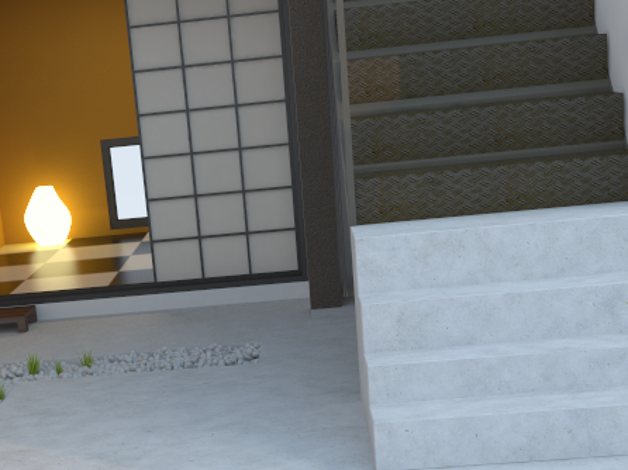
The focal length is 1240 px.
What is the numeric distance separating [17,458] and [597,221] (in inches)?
93.9

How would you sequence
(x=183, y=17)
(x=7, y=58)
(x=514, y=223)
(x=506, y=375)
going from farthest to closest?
1. (x=7, y=58)
2. (x=183, y=17)
3. (x=514, y=223)
4. (x=506, y=375)

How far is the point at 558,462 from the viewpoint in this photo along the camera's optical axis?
14.1 feet

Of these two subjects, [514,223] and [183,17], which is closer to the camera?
[514,223]

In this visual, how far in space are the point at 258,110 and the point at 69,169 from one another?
3208 millimetres

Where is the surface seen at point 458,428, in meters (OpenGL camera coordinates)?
(0.50, -0.66, -4.30)

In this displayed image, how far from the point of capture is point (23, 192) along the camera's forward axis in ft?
34.5

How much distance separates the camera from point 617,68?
5.46 m

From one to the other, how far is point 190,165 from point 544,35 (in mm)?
2735

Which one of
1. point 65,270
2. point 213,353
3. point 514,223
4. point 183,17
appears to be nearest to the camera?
point 514,223

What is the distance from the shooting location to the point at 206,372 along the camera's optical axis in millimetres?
5907

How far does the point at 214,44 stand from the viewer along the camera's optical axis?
7.73 metres

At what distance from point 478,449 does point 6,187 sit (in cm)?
706

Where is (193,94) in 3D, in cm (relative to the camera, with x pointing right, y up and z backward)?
(-74, 85, -776)

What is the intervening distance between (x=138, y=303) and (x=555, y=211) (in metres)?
3.50

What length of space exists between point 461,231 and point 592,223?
0.48m

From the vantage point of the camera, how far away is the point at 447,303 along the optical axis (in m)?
4.64

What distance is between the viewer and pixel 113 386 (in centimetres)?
577

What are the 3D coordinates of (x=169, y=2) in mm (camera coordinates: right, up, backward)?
(-874, 1383, -7683)

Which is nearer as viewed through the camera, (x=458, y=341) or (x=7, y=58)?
(x=458, y=341)

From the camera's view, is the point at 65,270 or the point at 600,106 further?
the point at 65,270

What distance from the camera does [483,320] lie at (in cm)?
465

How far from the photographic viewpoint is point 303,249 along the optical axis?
7804mm
